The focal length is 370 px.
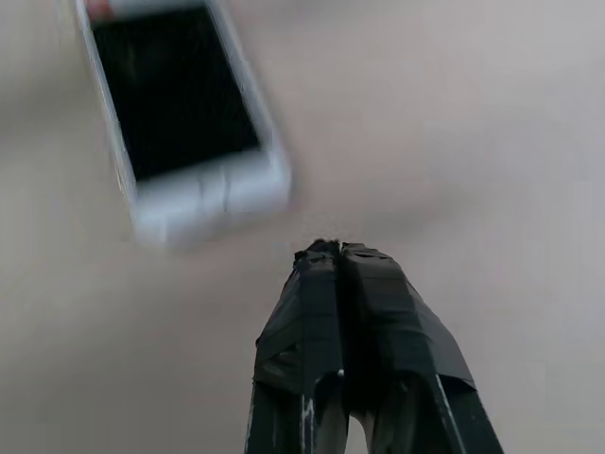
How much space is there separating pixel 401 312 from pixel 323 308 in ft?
0.044

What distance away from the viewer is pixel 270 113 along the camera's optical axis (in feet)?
0.518

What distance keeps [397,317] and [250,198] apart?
9.3 cm

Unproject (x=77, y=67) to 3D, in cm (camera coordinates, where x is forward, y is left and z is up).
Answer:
(15.2, 9.1, 6.6)

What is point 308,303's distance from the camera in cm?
6.7

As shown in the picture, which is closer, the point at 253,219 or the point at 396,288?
the point at 396,288

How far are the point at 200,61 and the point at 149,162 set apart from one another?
4.9 centimetres

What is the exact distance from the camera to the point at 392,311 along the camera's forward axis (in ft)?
0.210

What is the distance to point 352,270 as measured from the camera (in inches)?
2.98

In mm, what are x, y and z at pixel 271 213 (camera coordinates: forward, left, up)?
(147, 10, 5)

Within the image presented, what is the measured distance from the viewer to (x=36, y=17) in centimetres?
15.4

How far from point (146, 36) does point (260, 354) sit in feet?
0.476

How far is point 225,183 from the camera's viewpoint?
0.142m

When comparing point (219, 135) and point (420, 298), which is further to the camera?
point (219, 135)

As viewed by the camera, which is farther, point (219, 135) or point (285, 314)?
point (219, 135)

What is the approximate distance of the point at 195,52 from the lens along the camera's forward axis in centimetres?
15.4

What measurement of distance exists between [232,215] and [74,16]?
11.1 cm

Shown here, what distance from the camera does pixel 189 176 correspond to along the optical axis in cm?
13.9

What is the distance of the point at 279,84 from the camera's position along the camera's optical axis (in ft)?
0.531

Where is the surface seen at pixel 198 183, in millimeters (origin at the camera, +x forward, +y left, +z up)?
(139, 37, 16)
